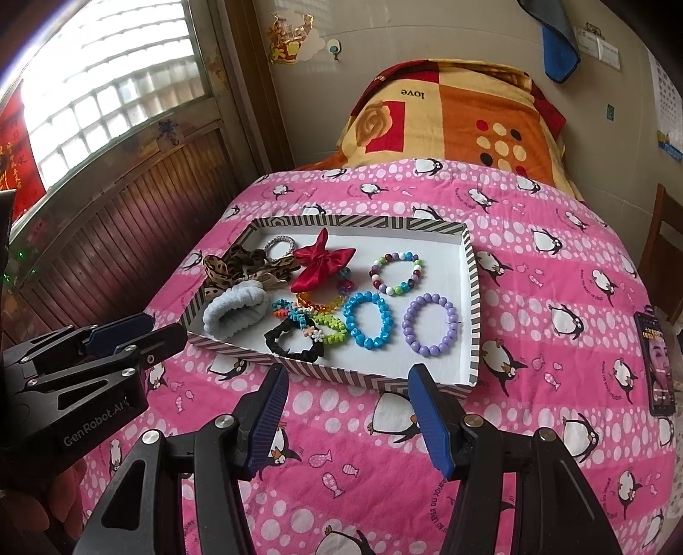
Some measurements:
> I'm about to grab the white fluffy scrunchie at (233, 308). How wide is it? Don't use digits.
fifty millimetres
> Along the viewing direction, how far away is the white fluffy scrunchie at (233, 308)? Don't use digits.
two hundred seventy-seven millimetres
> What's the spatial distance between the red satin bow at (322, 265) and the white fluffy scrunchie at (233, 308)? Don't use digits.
one hundred fourteen millimetres
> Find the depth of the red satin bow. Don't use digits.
three hundred one millimetres
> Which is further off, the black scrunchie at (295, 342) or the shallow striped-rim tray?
the black scrunchie
